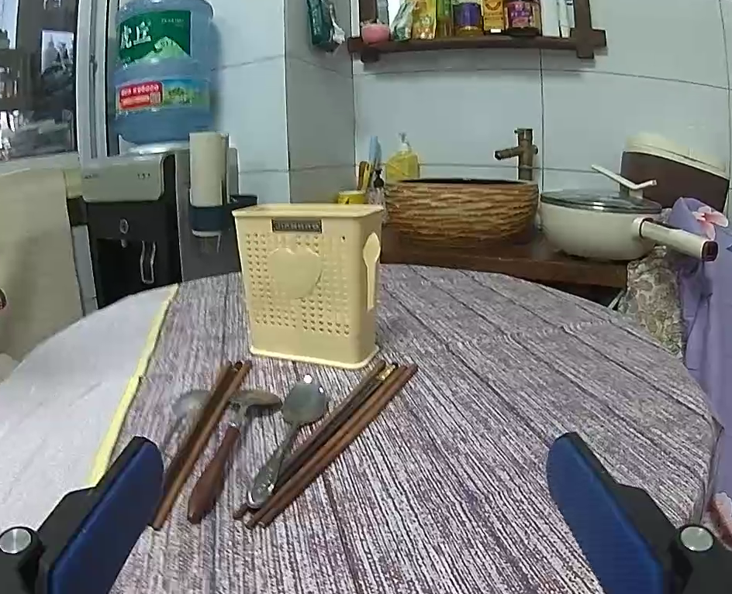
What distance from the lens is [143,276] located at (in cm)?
107.8

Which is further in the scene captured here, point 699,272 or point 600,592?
point 699,272

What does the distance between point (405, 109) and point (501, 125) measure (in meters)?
0.296

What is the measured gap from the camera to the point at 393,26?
4.080 feet

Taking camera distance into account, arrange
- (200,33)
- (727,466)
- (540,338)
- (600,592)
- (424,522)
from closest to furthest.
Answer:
(600,592) < (424,522) < (540,338) < (727,466) < (200,33)

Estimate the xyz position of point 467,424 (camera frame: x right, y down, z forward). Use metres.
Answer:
(0.081, 0.100, 0.363)

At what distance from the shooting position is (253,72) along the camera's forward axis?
110.2cm

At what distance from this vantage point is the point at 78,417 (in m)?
0.359

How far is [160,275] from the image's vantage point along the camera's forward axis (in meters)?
1.042

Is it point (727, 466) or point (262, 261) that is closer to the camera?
point (262, 261)

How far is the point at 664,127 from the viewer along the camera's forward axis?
1.104 m

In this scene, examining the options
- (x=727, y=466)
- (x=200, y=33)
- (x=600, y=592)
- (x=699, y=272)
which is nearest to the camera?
(x=600, y=592)

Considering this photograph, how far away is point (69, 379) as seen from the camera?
0.428m

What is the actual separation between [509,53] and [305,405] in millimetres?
1253

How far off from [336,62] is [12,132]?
0.938m

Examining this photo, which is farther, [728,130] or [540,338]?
[728,130]

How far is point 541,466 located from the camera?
303 mm

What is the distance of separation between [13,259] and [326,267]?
925mm

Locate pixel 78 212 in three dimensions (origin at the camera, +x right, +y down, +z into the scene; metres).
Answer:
(-0.751, -0.225, 1.074)

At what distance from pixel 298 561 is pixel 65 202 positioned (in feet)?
3.813

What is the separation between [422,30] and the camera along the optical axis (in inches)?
47.60

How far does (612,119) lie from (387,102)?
0.686 m

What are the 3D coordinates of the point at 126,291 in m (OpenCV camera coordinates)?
(-0.626, -0.016, 1.140)
